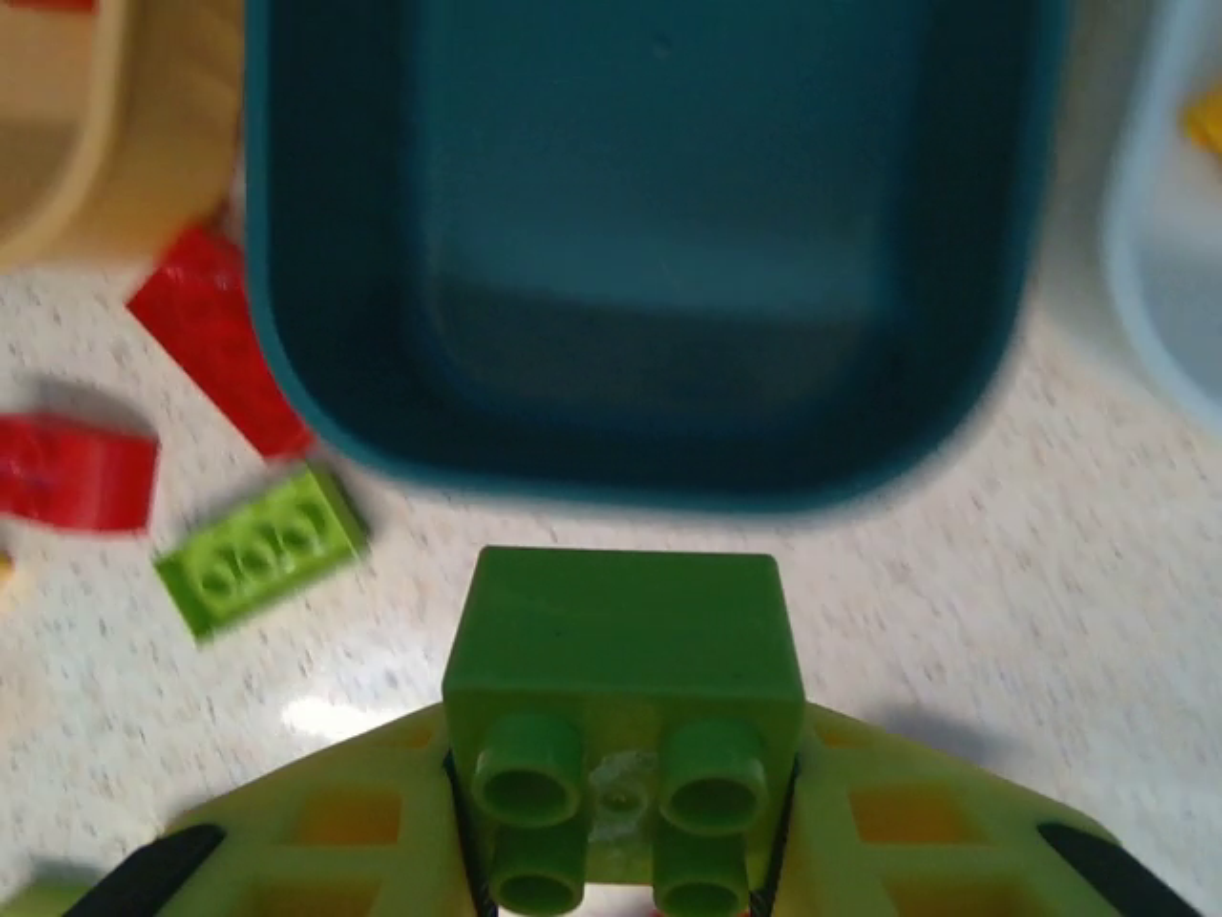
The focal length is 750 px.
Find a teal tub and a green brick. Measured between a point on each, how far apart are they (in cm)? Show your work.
Teal tub: pixel (631, 493), depth ≈ 16.0 cm
Green brick: pixel (621, 660), depth ≈ 6.7 cm
Offset in the image plane ≈ 1.2 cm
Depth offset = 16.0 − 6.7 = 9.3 cm
Total distance = √(offset in the image plane² + depth offset²) = √(1.2² + 9.3²) = 9.4 cm
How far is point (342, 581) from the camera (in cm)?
24.1
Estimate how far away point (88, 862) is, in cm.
26.5
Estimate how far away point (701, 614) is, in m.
0.07
